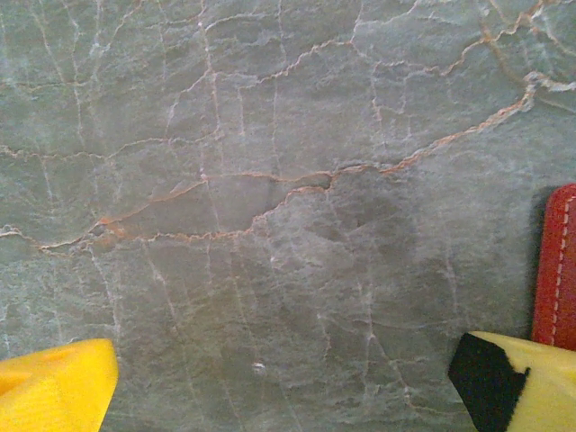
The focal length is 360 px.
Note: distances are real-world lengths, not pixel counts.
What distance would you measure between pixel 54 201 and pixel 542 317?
144 mm

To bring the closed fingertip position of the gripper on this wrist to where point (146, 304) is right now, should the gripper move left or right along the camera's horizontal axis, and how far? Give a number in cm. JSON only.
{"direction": "left", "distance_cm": 4.4}

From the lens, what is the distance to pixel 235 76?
0.101 meters

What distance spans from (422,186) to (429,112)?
1.9cm

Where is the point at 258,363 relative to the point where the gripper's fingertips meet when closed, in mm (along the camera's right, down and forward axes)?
(-8, 8, 9)

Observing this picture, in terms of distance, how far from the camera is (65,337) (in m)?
0.116

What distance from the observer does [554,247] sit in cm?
8.3

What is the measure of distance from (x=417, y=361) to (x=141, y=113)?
4.20 inches

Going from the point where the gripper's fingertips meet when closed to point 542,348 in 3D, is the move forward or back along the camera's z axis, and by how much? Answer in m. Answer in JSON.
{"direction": "back", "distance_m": 0.017}

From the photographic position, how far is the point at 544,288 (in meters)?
0.085

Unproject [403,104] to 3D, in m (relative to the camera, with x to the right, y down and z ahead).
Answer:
(0.031, -0.029, 0.092)

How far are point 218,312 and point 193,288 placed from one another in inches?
0.42

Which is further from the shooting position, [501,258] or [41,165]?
[41,165]

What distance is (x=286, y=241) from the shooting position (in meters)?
0.100

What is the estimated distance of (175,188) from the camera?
106 millimetres

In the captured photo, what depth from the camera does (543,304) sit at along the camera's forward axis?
0.279ft

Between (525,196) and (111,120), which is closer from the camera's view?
(525,196)

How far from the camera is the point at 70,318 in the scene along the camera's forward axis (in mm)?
116

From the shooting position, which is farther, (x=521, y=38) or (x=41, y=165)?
(x=41, y=165)

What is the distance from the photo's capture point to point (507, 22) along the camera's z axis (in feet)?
0.285

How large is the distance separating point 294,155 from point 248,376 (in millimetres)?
66

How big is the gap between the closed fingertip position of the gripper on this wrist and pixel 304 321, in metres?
0.009

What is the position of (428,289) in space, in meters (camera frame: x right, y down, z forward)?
(0.038, 0.019, 0.093)

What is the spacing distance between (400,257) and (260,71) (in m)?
0.065

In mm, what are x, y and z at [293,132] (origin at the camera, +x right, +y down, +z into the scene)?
(3, -23, 99)
